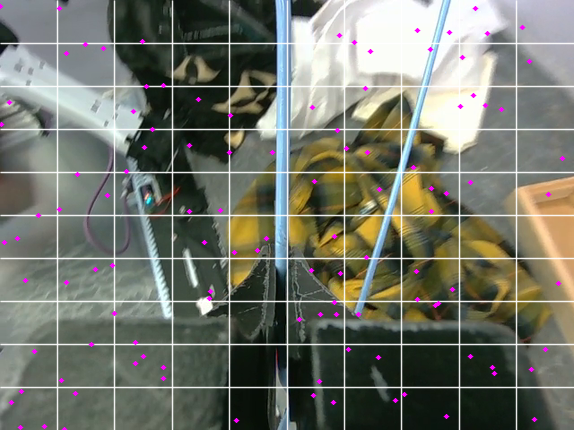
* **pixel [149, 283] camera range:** 60.3 cm
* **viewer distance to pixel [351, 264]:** 46.3 cm
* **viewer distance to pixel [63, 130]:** 77.6 cm
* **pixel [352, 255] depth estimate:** 45.7 cm
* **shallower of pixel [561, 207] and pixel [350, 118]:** Pixel [561, 207]
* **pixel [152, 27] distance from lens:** 53.1 cm
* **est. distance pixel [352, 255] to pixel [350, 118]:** 33.8 cm
